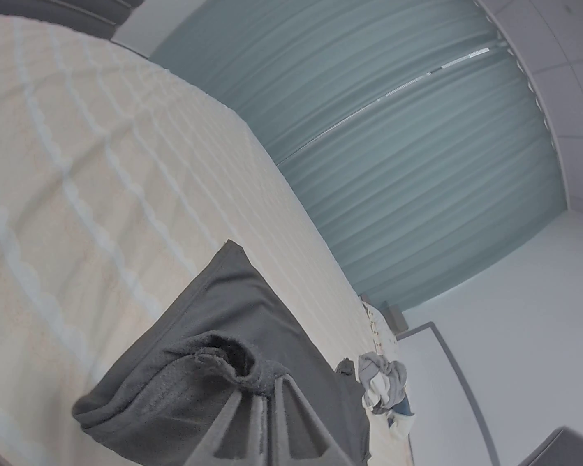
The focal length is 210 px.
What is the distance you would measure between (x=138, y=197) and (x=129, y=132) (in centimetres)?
13.1

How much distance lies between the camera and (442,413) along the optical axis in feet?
2.849

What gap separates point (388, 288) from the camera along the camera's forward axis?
1.871 metres

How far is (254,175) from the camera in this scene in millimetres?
738

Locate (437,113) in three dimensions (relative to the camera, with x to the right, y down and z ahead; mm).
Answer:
(1130, -946, 1412)

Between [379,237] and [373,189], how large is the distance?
0.394m

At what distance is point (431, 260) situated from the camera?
1.728 meters

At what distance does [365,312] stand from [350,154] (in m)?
1.176

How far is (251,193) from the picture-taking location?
60.1cm

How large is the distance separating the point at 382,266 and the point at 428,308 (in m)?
0.635

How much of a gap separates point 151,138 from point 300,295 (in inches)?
17.81

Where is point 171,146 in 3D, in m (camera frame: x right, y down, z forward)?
(-0.215, -0.168, 0.351)

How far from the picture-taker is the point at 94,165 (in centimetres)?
17.7

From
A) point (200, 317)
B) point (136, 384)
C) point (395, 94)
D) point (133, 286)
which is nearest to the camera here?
point (136, 384)

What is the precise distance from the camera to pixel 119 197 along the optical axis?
0.632 feet

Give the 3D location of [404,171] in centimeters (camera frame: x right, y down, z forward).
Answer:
(87.2, -49.2, 157.3)

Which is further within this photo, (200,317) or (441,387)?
(441,387)

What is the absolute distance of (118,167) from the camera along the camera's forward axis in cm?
21.0

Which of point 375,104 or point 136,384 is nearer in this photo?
point 136,384

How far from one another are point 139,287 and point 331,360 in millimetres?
463

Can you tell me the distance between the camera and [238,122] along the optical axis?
3.626ft

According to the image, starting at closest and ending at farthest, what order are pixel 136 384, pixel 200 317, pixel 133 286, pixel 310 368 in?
pixel 136 384
pixel 133 286
pixel 200 317
pixel 310 368

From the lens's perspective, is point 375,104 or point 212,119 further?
point 375,104
